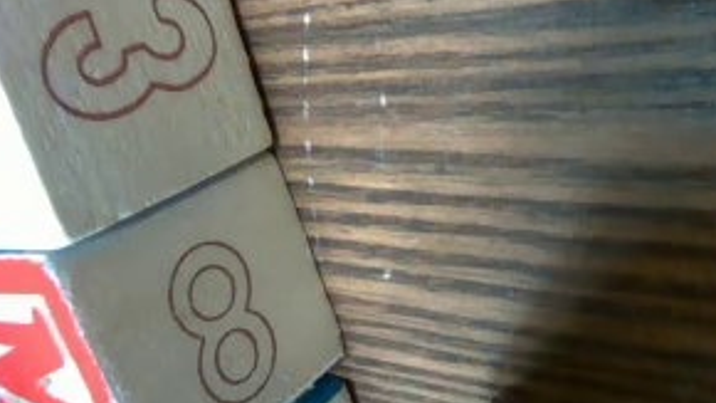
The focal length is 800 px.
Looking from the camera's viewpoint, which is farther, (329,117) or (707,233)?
(329,117)

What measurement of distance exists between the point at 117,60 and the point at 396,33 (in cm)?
2.7

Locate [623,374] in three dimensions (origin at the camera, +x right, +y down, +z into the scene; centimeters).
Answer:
(2.8, 1.8, 8.2)

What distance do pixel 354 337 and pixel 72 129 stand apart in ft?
0.145

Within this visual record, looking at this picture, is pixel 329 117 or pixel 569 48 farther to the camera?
pixel 329 117

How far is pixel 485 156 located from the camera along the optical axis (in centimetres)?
8.2

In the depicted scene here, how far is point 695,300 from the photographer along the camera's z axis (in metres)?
0.073

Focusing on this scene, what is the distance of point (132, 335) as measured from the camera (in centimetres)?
8.6

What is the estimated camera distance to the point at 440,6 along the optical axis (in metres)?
0.078

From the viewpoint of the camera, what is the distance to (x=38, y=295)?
8.4 cm

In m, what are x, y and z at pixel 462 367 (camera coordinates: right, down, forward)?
(0.013, 0.020, 0.097)

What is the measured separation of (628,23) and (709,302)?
0.028 meters

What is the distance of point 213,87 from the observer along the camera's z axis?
92mm

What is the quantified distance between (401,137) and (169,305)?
0.098 ft

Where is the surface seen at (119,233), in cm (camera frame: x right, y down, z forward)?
(-2.3, 0.3, 8.5)

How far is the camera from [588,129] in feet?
0.241

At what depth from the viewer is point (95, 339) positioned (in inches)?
3.28

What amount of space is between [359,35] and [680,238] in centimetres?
3.9

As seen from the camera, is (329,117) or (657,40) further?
(329,117)

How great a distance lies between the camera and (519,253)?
0.084 metres

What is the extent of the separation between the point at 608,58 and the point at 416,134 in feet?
0.080
